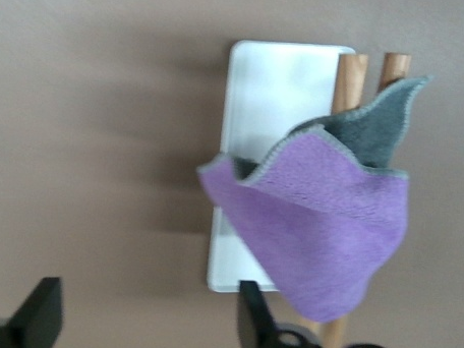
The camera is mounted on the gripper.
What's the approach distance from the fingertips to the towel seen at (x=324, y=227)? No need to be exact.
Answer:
0.06 metres
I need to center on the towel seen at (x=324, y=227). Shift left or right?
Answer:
right
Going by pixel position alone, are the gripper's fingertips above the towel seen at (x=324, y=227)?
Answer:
no
